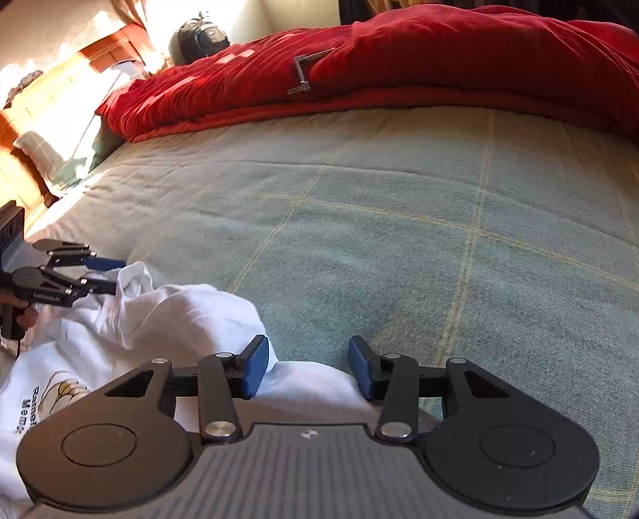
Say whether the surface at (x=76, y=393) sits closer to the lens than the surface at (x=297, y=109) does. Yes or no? Yes
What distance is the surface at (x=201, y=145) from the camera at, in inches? 20.2 inches or so.
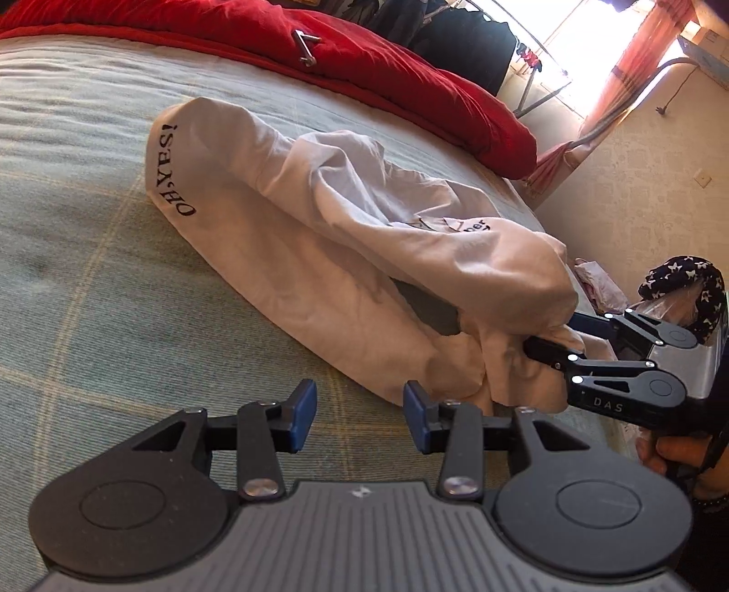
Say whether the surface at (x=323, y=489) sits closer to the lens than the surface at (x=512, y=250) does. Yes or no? Yes
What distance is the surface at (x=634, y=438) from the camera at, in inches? 17.6 inches or so.
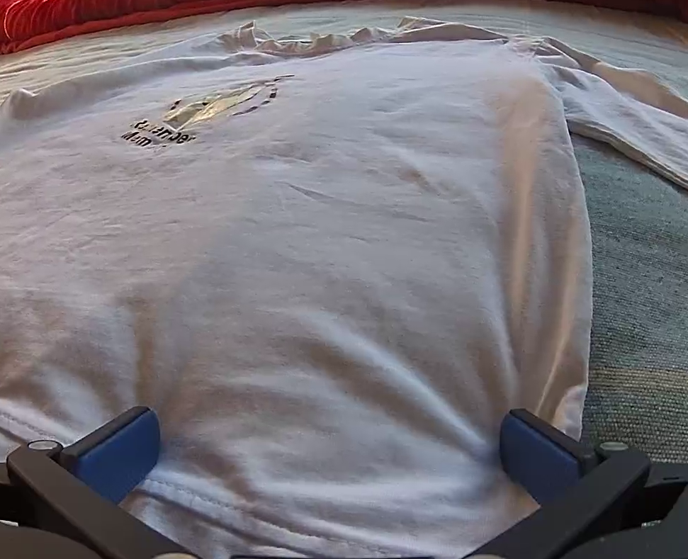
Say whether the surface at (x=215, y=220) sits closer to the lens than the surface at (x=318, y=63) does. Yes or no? Yes
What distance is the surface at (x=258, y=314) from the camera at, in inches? 6.9 inches or so.
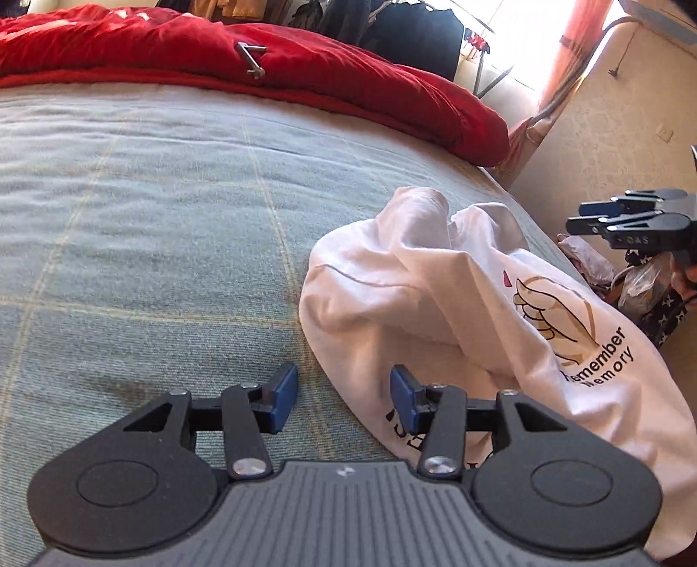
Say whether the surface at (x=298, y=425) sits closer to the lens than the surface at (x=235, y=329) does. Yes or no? Yes
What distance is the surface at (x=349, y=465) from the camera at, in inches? 2.3 inches or so.
